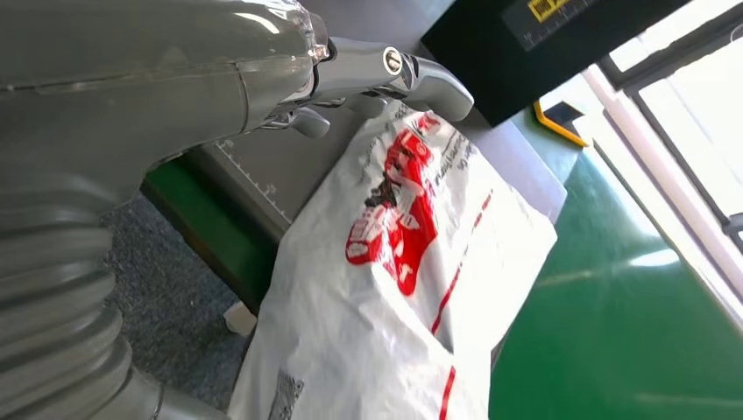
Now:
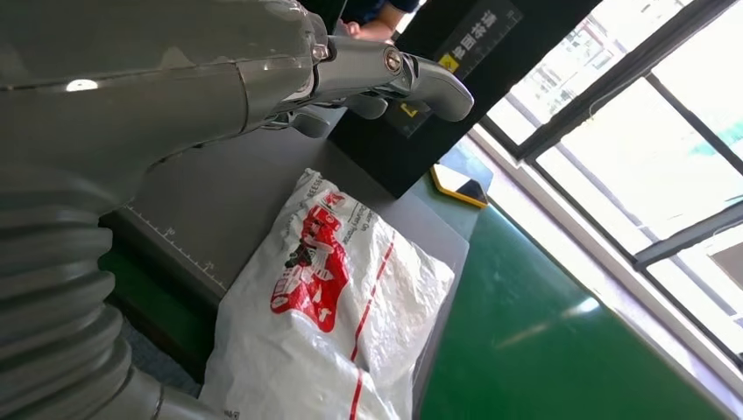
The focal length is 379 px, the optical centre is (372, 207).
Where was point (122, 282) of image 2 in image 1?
[177, 195]
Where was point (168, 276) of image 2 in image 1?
[228, 196]
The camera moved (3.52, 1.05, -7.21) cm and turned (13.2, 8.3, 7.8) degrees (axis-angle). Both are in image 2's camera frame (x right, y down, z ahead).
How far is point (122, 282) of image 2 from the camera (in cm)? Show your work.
Same point in image 1: (177, 195)
Lens distortion: small
Without the rotation = (177, 195) rotated by (-13.2, -8.3, -7.8) degrees = (101, 321)
Disparity in y = 321 - 282 = 39 px
Pixels from centre = 321 - 207 = 114 px
Depth = (focal length · move down - pixels from centre · move ahead) / disparity = (379 · 1.05 - 114 · (-7.21)) / 39 = (397.95 - (-821.94)) / 39 = 1219.89 / 39 = 31.3 cm
